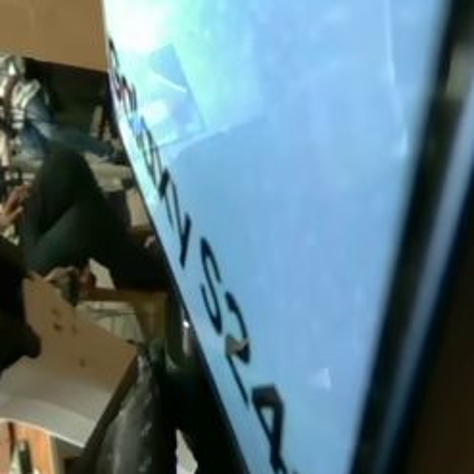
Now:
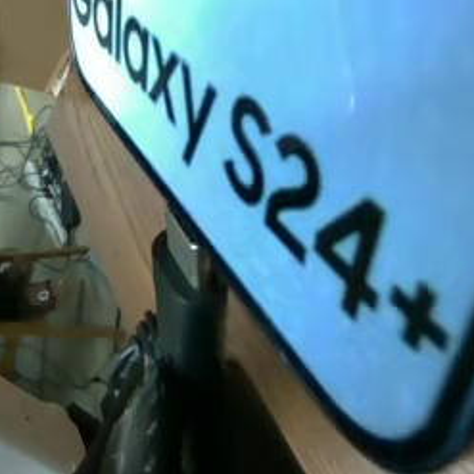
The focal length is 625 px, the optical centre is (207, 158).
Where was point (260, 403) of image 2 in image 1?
on the gripper
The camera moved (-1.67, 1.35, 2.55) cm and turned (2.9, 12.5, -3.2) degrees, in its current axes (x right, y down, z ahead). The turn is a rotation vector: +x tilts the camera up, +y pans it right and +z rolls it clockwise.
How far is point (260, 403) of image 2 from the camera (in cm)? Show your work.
Same point in image 1: it moves with the camera, so can't triangulate
Estimated depth ≈ 7.5 cm
